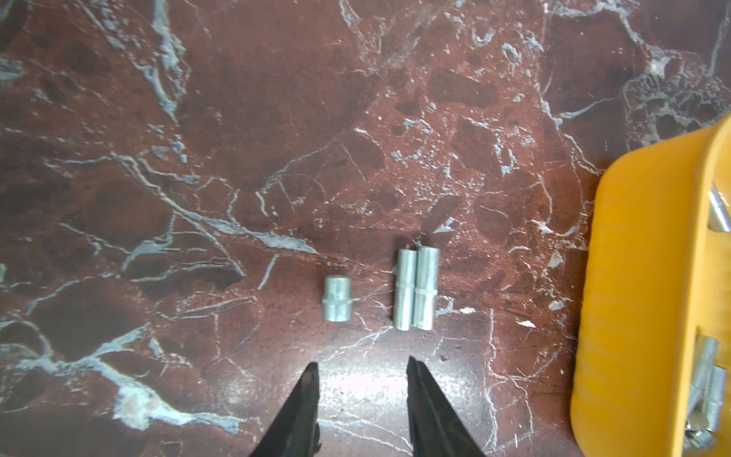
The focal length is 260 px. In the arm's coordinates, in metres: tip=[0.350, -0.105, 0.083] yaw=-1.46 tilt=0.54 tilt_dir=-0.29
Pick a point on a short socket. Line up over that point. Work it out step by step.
Short socket: pixel (336, 299)
Going straight down, the gripper lands at: (344, 325)
Gap right in the picture ≈ -0.005 m
Gap up in the picture ≈ 0.014 m
Picture right, in the arm's axes = (cos(yaw), sin(yaw)) = (cos(-1.46), sin(-1.46)) = (0.111, -0.994)
Picture up, in the arm's axes = (-sin(yaw), cos(yaw)) = (0.994, 0.111)
Move = gap right × picture right + gap up × picture up = -0.005 × (0.111, -0.994) + 0.014 × (0.994, 0.111) = (0.013, 0.007) m
New position = tip + move = (0.350, -0.105) + (0.013, 0.007) = (0.363, -0.098) m
Length of the move = √(0.013² + 0.007²) = 0.015 m
Lined up before moving (within 0.02 m)? 0.015 < 0.02, so yes
